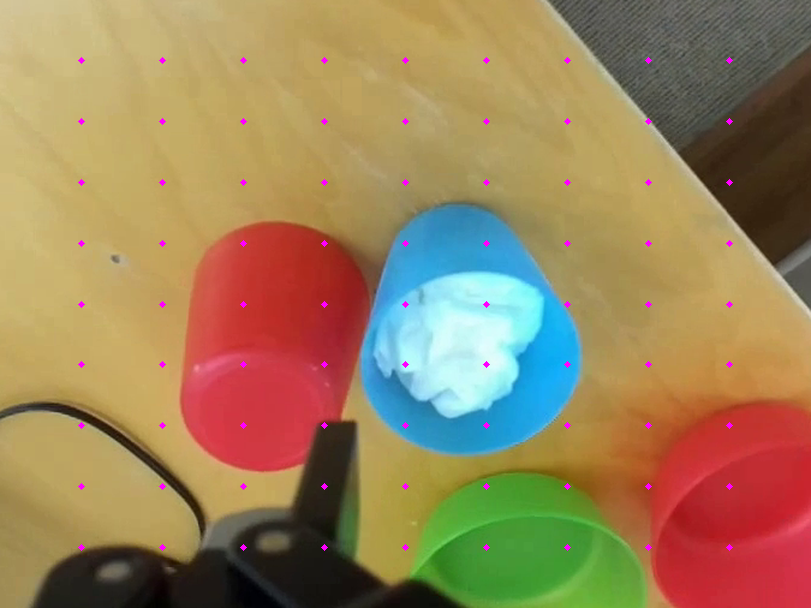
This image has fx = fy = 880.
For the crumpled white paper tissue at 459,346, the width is two inches.
